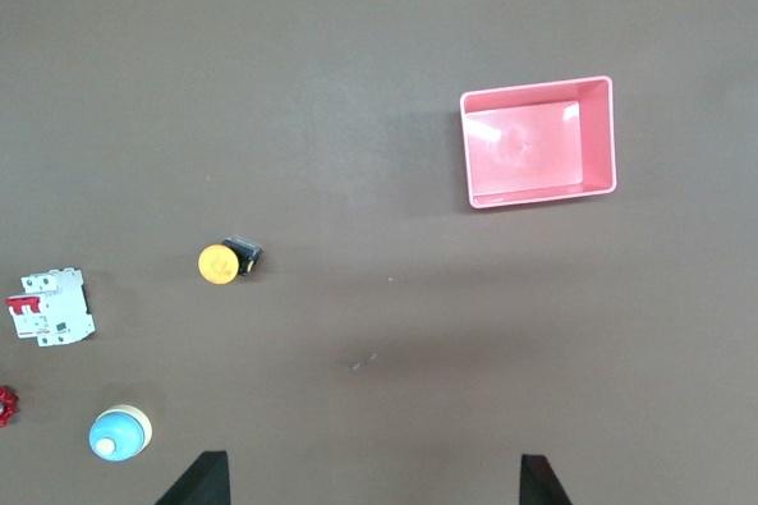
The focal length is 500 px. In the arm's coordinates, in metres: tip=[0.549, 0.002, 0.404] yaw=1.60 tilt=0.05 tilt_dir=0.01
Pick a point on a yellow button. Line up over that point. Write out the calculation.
Yellow button: at (217, 260)
Where the gripper would land: (399, 279)
Error right in the image ≈ -0.175 m
Error up in the image ≈ 0.034 m
Image right, in the arm's axes = (cos(yaw), sin(yaw)) = (cos(1.60), sin(1.60)) = (-0.029, 1.000)
Image up, in the arm's axes = (-sin(yaw), cos(yaw)) = (-1.000, -0.029)
Move = error right · image right + error up · image up = -0.175 · (-0.029, 1.000) + 0.034 · (-1.000, -0.029) = (-0.029, -0.176) m
New position = tip + move = (0.549, 0.002) + (-0.029, -0.176) = (0.520, -0.174) m
Distance to move = √((-0.029)² + (-0.176)²) = 0.178 m
Already lined up (within 0.02 m)? 0.178 ≥ 0.02, so no
